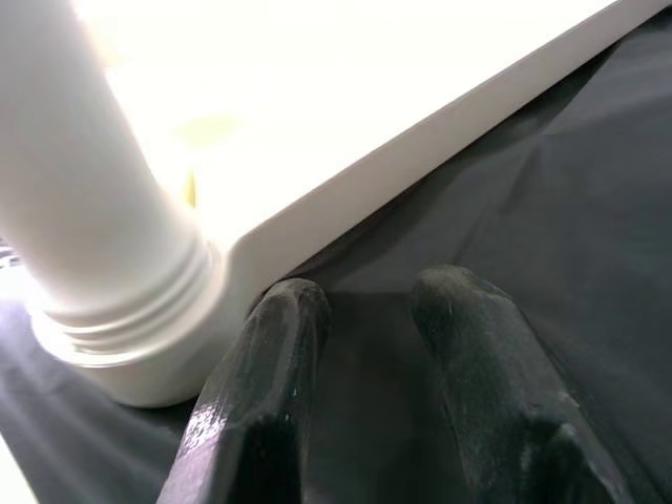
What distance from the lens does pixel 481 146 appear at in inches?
6.45

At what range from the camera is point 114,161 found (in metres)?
0.074

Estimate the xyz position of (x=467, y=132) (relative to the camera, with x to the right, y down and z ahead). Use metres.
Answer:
(0.048, -0.042, 0.156)

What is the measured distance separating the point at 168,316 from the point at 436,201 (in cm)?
8.8

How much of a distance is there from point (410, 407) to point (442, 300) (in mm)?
24

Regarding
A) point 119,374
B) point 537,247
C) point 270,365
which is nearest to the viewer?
point 270,365

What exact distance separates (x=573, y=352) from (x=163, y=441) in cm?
9.1

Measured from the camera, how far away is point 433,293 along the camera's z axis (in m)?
0.084

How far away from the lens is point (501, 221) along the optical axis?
137 mm

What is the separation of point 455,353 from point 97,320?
0.069 m

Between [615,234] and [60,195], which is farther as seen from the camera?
[615,234]

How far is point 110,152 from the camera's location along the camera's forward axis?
6.6 cm

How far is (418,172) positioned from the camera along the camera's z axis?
5.36 inches

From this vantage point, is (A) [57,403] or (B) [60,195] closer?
(B) [60,195]

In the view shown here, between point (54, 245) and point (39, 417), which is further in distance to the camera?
point (39, 417)

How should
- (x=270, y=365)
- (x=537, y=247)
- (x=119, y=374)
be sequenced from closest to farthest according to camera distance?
(x=270, y=365)
(x=119, y=374)
(x=537, y=247)

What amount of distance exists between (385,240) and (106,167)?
0.241 feet

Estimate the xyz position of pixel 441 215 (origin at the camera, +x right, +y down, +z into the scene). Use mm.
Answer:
(33, -10, 134)

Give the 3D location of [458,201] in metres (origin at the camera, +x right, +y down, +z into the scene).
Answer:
(0.040, -0.015, 0.141)

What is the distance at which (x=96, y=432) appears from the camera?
0.325 feet

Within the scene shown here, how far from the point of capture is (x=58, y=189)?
7.4 centimetres

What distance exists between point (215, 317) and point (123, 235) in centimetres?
2.5

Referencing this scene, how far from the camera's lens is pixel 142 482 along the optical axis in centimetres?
8.6
